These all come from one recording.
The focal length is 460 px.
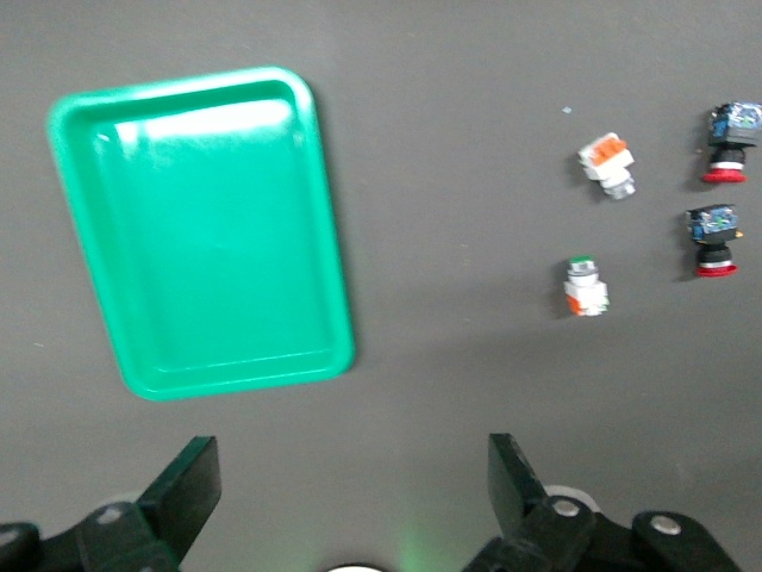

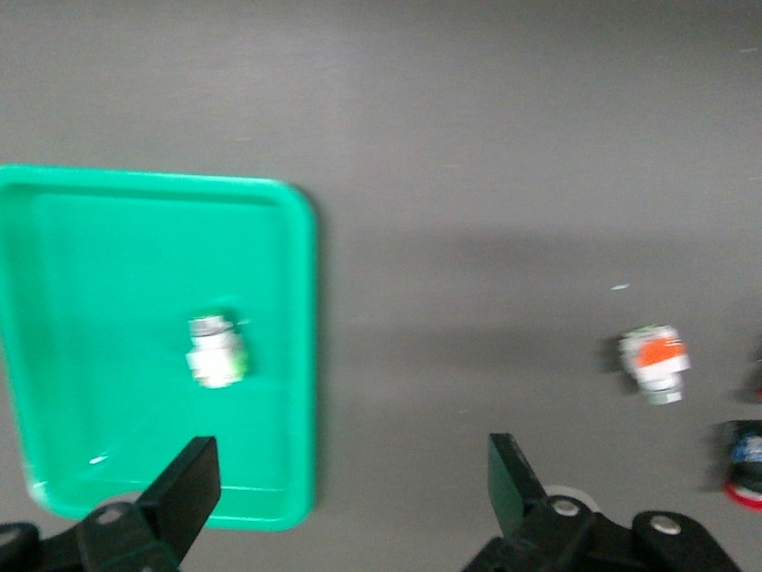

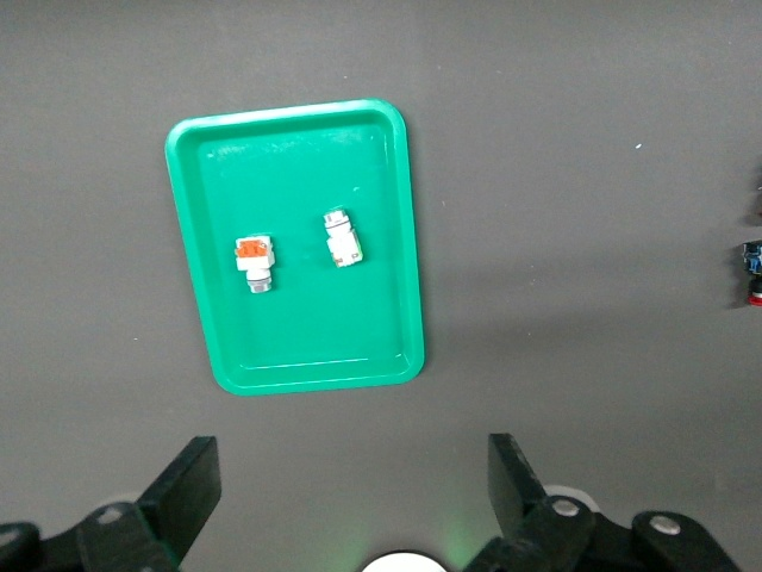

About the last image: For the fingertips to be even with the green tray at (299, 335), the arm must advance 41.9 cm.
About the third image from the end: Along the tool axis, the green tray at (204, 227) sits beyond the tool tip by 35.0 cm.
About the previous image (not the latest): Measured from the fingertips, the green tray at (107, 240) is 33.5 cm away.
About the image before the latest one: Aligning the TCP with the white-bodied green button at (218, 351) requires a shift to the left.
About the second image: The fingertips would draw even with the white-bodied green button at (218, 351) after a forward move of 21.8 cm.
